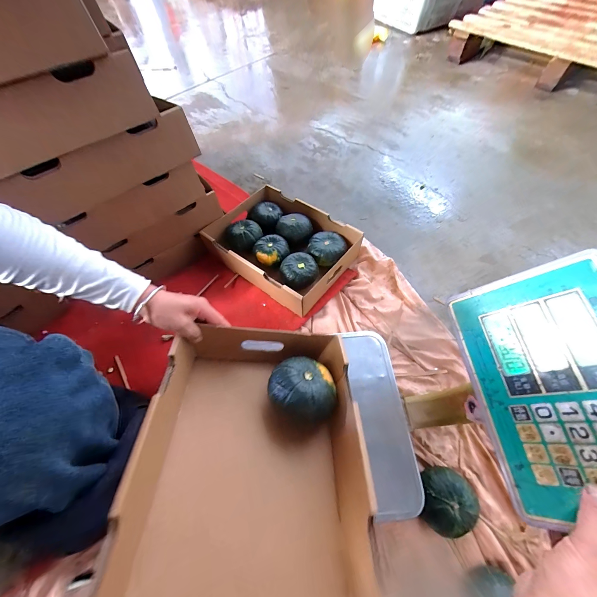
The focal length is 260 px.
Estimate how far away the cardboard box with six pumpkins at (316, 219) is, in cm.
67.9
